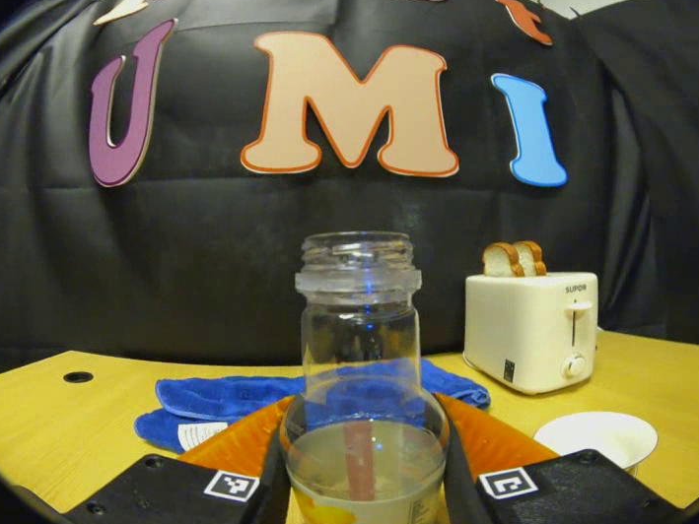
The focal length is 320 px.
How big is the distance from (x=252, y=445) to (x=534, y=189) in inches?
25.48

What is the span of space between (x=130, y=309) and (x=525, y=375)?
1.914 ft

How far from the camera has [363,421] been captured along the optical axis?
8.3cm

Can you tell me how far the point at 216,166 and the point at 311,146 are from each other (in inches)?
6.09

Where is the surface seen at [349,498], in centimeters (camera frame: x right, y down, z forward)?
(-0.1, 8.1, 6.9)

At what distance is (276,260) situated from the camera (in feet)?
1.556

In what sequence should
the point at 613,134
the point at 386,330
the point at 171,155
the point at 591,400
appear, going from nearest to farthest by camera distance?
the point at 386,330, the point at 591,400, the point at 171,155, the point at 613,134

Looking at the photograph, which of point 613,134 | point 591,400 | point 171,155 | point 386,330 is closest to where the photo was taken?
point 386,330

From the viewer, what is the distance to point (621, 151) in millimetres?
561

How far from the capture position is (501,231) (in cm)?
51.4

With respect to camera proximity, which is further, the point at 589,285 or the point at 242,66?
the point at 242,66

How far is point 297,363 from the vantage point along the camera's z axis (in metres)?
0.490

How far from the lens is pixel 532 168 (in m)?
0.530

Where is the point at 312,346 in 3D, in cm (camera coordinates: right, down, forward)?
(-1.2, 2.9, 9.3)

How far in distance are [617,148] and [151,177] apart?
3.532ft

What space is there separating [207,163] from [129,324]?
33.4 centimetres

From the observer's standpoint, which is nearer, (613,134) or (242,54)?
(242,54)

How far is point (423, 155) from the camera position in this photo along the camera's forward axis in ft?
1.628

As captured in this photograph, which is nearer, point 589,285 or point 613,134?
point 589,285

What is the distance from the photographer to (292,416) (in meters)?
0.095

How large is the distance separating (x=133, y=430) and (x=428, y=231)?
52.7 cm

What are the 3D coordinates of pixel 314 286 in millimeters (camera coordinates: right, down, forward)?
(-10, 8, 90)

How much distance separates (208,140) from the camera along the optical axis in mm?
437
